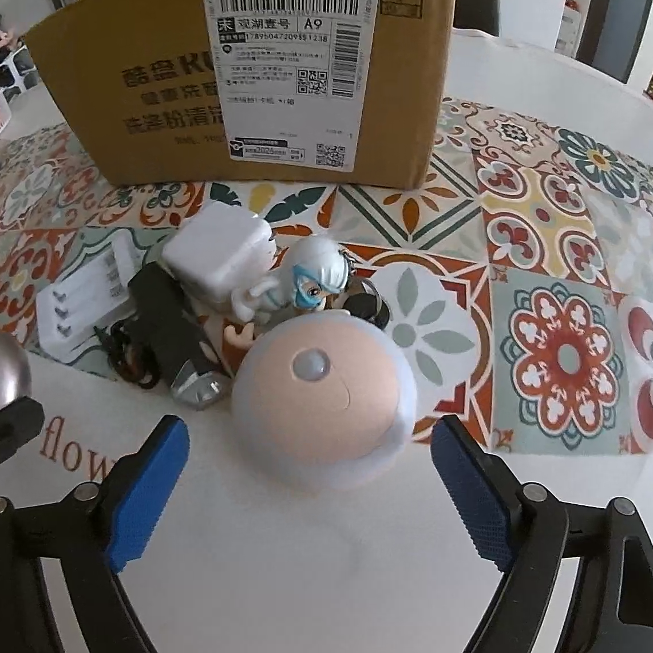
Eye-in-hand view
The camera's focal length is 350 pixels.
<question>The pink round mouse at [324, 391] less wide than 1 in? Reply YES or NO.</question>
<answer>NO</answer>
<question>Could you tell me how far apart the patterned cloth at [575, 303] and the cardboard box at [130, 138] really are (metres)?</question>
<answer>~0.289 m</answer>
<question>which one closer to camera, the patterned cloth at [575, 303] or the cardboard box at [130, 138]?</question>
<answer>the patterned cloth</answer>
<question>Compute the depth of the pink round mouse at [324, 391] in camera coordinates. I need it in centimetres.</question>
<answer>~11.8 cm</answer>
